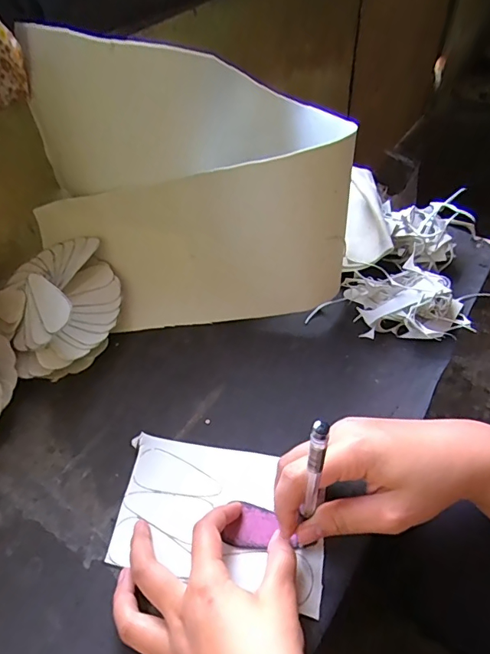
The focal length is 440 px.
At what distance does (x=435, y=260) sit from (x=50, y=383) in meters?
0.400

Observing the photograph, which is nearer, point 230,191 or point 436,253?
point 230,191

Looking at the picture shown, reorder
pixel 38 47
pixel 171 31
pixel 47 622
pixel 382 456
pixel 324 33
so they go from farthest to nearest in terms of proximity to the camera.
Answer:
pixel 324 33 > pixel 171 31 > pixel 38 47 > pixel 47 622 > pixel 382 456

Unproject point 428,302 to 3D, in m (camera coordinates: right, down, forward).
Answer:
(0.170, -0.023, 0.410)

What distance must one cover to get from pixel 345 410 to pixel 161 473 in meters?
0.160

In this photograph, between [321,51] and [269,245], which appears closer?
[269,245]

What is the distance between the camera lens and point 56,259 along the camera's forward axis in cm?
45.5

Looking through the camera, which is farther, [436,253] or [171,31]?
[171,31]

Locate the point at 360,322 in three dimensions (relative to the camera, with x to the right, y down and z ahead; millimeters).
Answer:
(114, -5, 433)

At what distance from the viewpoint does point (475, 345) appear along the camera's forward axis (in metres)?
0.946

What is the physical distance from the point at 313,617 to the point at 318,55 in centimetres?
92.2

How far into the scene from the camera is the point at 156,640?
25.7 cm

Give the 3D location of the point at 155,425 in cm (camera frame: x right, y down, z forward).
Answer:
(-7.7, 8.4, 37.7)

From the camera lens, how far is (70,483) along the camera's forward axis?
0.350m

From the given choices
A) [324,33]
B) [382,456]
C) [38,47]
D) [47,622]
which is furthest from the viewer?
[324,33]

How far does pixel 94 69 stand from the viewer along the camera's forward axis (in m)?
0.389

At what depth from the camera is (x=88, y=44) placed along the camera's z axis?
37.5cm

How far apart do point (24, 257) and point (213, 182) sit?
10.09 inches

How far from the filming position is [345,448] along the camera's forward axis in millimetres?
260

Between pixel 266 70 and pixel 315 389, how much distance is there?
709 millimetres

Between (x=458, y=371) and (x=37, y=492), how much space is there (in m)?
0.831

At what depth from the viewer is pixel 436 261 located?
0.458 m

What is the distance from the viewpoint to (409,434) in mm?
268
